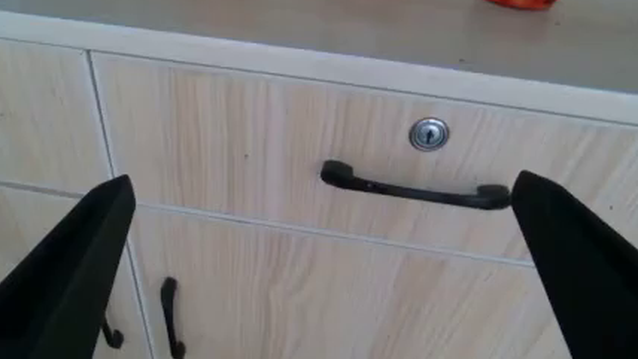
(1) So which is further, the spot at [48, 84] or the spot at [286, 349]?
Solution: spot at [286, 349]
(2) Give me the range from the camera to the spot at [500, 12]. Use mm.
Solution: 381
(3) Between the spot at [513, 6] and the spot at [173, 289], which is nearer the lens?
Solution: spot at [513, 6]
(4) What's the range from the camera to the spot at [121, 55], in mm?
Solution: 304
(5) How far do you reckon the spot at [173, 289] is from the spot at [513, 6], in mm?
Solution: 384
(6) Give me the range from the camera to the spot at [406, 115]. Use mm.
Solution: 320
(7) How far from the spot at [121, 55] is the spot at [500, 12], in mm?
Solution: 275
